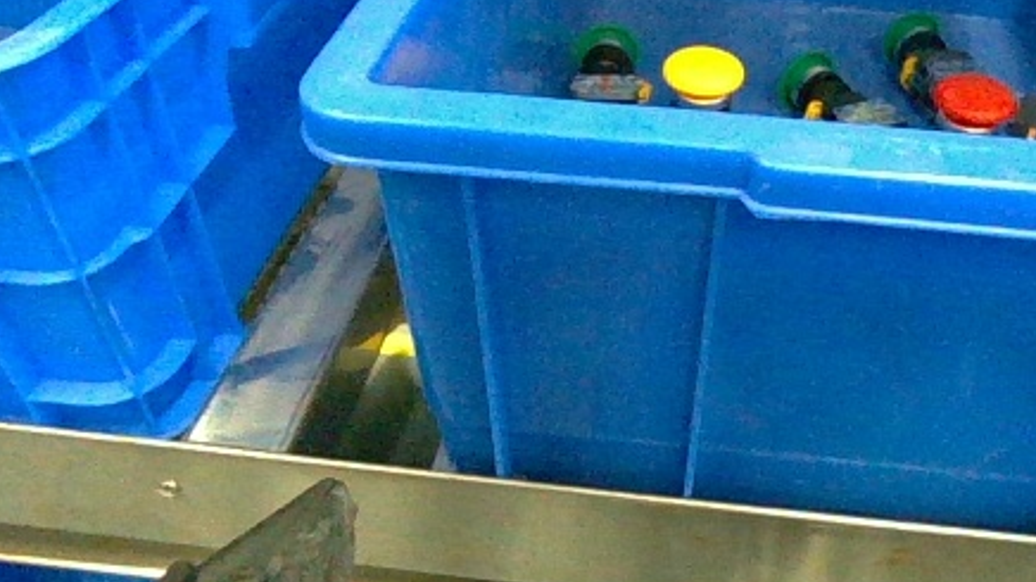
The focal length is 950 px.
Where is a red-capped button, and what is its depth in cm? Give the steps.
Location: (975, 100)
Edge pixels: (932, 102), (1018, 102)
Size in the image = 1018 − 932 = 86 px
Real size ≈ 4.7 cm
Distance from the camera = focal length × real size ÷ size in the image = 950 × 4.7 ÷ 86 = 51.9 cm
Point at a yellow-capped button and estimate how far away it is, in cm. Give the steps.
Location: (699, 72)
Edge pixels: (664, 76), (744, 76)
Size in the image = 744 − 664 = 80 px
Real size ≈ 4.6 cm
Distance from the camera = focal length × real size ÷ size in the image = 950 × 4.6 ÷ 80 = 54.6 cm
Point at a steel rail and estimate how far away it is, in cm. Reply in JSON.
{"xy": [680, 559], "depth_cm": 31.6}
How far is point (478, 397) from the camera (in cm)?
31.4
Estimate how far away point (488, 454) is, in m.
0.336
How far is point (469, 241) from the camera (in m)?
0.258
